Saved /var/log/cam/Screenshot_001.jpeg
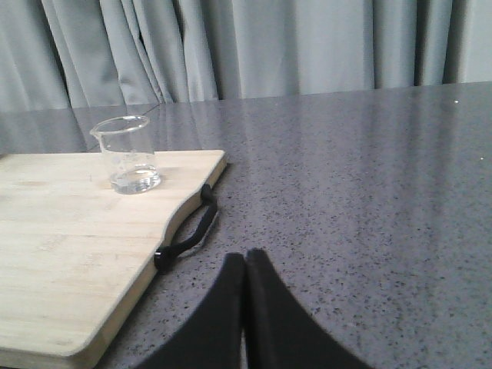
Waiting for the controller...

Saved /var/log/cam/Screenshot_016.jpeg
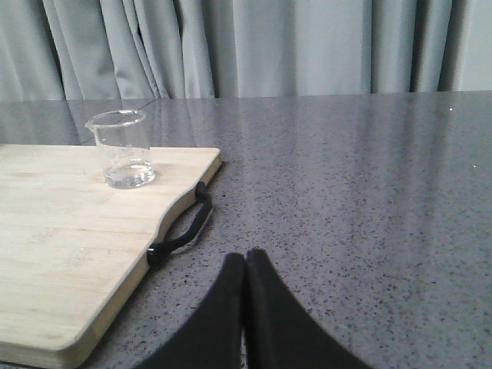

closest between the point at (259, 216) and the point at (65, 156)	point at (259, 216)
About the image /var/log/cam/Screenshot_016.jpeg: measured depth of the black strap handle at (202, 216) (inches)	12
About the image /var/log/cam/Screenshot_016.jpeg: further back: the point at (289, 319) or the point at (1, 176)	point at (1, 176)
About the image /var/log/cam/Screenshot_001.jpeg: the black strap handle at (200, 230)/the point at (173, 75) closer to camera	black strap handle at (200, 230)
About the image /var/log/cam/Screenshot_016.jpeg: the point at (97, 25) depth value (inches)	29
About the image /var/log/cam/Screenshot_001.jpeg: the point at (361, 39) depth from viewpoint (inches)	26
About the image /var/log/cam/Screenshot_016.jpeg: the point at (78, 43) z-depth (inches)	29
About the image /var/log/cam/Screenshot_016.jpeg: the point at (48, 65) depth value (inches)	31
